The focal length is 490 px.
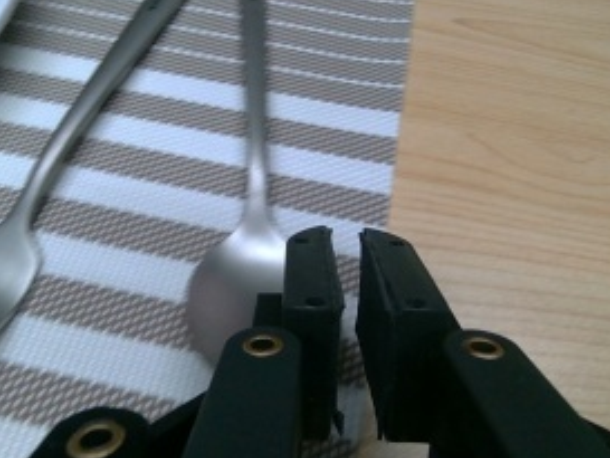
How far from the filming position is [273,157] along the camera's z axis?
146 millimetres

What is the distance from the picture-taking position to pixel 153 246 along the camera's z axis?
4.99 inches

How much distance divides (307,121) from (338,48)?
40 mm

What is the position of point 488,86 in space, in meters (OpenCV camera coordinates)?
(0.064, -0.050, 0.171)

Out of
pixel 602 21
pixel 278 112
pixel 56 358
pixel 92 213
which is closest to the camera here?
pixel 56 358

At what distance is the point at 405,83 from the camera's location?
0.554 feet

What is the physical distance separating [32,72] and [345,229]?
0.12 metres

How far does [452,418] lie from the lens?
2.57 inches

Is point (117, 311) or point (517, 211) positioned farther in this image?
point (517, 211)

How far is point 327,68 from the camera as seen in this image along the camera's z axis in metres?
0.17

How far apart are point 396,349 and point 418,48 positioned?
5.51 inches

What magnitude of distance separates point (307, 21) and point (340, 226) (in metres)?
0.09

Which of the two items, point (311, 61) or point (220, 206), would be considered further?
point (311, 61)

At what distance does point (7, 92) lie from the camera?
154 millimetres

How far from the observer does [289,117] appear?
0.16 m

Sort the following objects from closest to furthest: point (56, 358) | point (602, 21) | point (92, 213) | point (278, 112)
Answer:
point (56, 358) → point (92, 213) → point (278, 112) → point (602, 21)

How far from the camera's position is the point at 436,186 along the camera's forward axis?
145 mm

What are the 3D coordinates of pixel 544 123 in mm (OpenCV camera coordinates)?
(80, -35, 163)

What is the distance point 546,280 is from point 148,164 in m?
0.12

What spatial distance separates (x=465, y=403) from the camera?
6.0 centimetres

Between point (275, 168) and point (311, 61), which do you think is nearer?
point (275, 168)

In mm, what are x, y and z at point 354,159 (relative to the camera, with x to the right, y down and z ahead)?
(15, -21, 148)

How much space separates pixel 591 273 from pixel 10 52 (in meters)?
0.20
